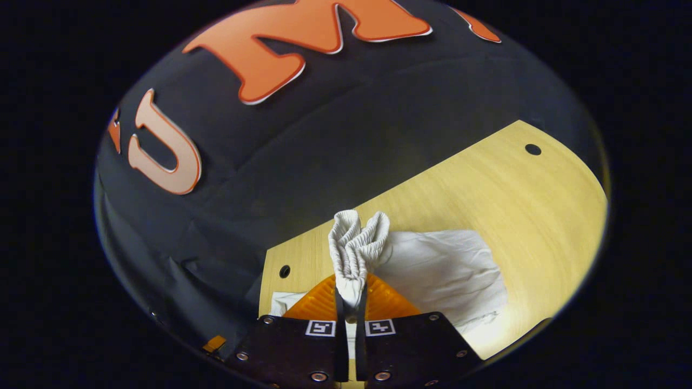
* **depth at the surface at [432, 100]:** 33.8 cm
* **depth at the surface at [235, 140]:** 33.9 cm
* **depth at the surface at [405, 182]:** 57.8 cm
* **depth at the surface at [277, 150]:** 38.8 cm
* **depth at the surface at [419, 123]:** 39.5 cm
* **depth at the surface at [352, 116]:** 35.5 cm
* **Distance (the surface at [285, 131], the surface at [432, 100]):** 37.5 cm
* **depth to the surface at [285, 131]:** 35.3 cm
